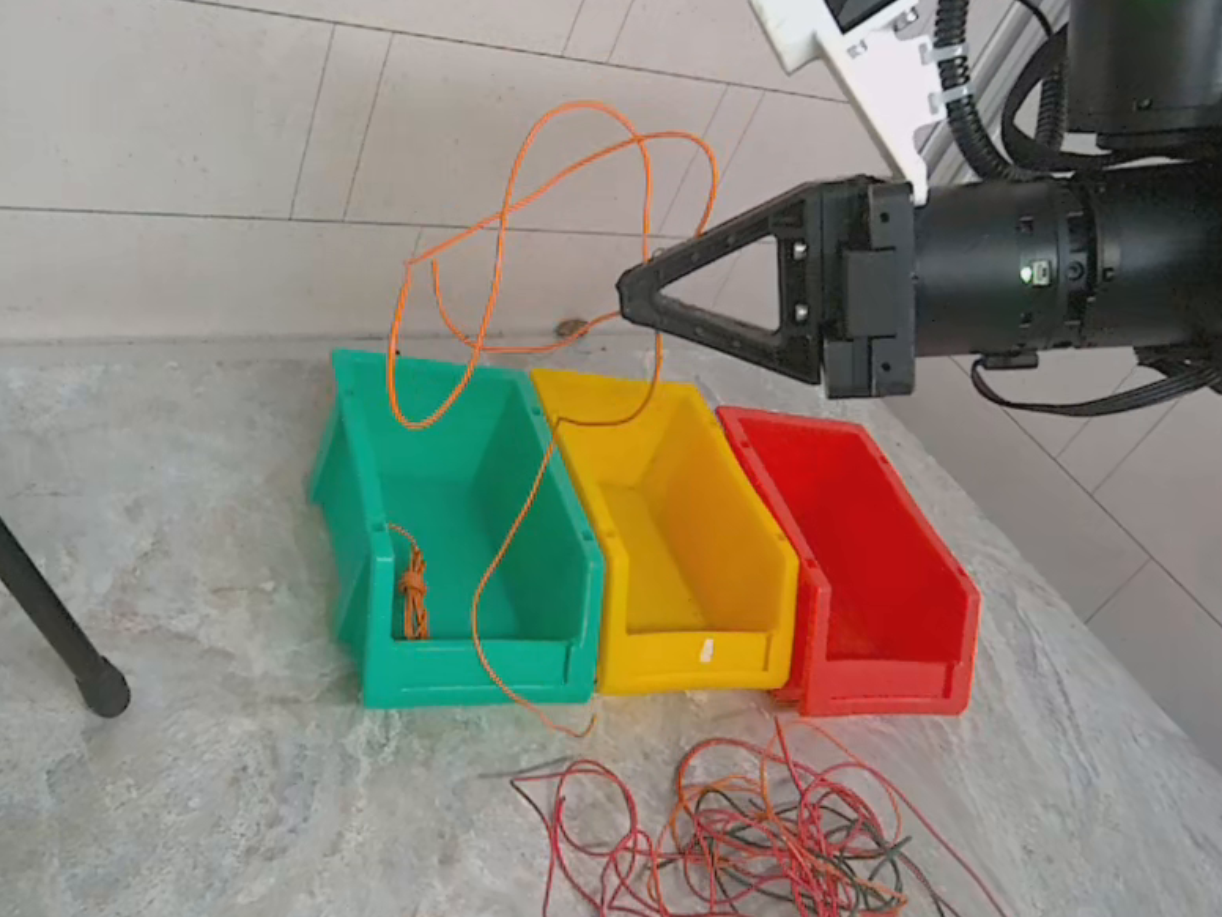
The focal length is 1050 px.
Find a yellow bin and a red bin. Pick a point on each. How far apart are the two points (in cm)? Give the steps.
Yellow bin: at (698, 597), depth ≈ 62.9 cm
Red bin: at (887, 597), depth ≈ 64.9 cm
Gap in the image plane ≈ 12.1 cm
Depth gap = 64.9 - 62.9 = 2.0 cm
Total distance = √(gap in the image plane² + depth gap²) = √(12.1² + 2.0²) = 12.3 cm
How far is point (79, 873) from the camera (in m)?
0.410
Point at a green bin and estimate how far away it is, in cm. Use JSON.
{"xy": [436, 479], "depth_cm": 63.0}
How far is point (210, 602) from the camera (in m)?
0.518
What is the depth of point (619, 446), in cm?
68.1
